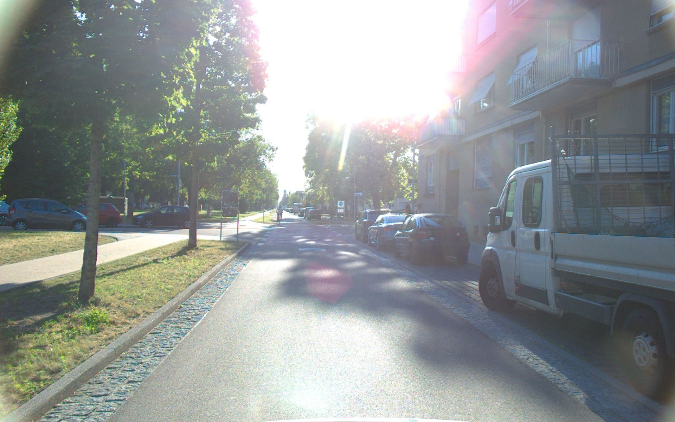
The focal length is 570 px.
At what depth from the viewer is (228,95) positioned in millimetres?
17249

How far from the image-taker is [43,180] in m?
40.5

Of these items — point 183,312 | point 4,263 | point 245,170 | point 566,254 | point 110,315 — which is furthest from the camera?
point 245,170

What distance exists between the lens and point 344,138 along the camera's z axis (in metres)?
55.3

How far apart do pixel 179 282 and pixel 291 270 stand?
11.4 ft

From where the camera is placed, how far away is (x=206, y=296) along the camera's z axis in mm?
9758

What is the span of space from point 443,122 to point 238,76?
11.4 meters

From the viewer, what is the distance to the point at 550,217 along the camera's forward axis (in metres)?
6.87

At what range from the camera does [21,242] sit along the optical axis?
1802 cm

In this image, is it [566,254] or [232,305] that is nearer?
[566,254]

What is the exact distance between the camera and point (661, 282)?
472cm

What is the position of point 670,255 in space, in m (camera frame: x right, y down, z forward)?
(2.66, 0.37, 4.61)

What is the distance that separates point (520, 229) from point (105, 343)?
213 inches

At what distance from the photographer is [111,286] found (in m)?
10.1

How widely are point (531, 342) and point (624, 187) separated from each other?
2.13m

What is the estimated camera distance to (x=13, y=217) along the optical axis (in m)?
27.6

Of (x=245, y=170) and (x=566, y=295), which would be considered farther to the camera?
(x=245, y=170)

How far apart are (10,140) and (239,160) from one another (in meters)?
41.6

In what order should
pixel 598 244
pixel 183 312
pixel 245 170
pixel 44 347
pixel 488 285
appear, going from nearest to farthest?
pixel 598 244 → pixel 44 347 → pixel 183 312 → pixel 488 285 → pixel 245 170

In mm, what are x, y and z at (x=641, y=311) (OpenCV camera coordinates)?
(2693, 895, 5124)

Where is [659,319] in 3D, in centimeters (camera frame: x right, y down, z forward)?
(269, 91, 484)

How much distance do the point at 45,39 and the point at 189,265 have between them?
8.23 m

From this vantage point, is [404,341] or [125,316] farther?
[125,316]
